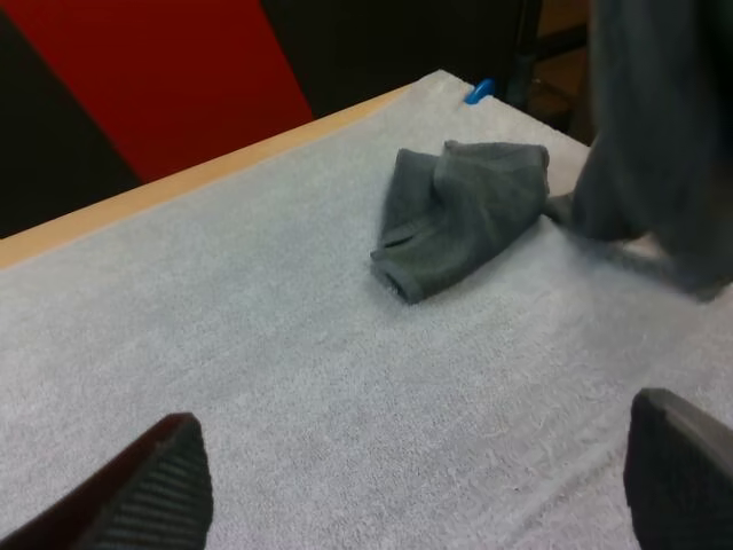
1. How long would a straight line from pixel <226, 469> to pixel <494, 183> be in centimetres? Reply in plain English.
approx 33.3 cm
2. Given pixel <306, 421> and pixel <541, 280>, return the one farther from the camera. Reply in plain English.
Pixel <541, 280> sits farther back.
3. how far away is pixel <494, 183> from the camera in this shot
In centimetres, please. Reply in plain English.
I'd say 61.2 cm.
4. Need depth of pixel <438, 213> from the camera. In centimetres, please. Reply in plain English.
Approximately 58.6 cm.
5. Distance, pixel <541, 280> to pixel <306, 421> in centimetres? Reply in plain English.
Roughly 22.6 cm in a straight line.
